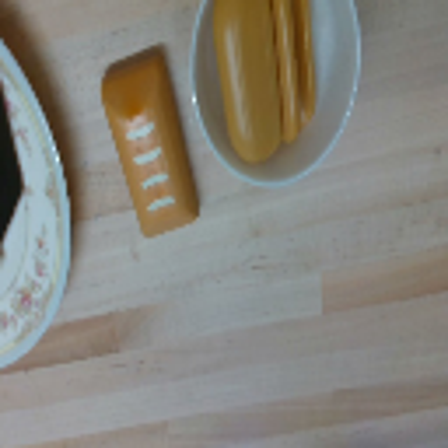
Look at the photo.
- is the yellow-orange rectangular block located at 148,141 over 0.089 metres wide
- no
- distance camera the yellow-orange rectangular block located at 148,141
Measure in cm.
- 31.5 centimetres, roughly.
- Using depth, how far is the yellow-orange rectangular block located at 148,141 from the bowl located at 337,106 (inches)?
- Close to 5.4 inches.
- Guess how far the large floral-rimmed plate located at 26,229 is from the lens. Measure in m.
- Estimated at 0.346 metres.
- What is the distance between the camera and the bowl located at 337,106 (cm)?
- Around 30.6 centimetres.
